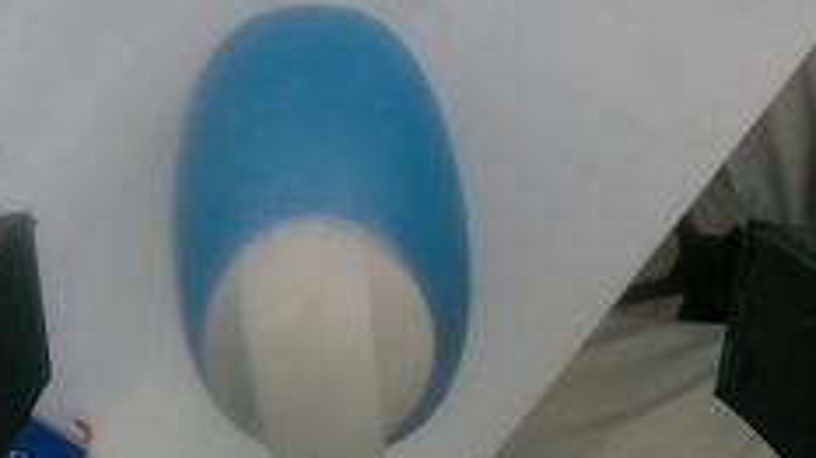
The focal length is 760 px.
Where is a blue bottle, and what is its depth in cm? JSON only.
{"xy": [323, 246], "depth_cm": 10.6}
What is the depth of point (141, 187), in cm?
29.5
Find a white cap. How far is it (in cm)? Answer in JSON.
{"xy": [316, 344], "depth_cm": 9.9}
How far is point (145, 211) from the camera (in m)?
0.296
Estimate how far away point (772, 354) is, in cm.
8.8
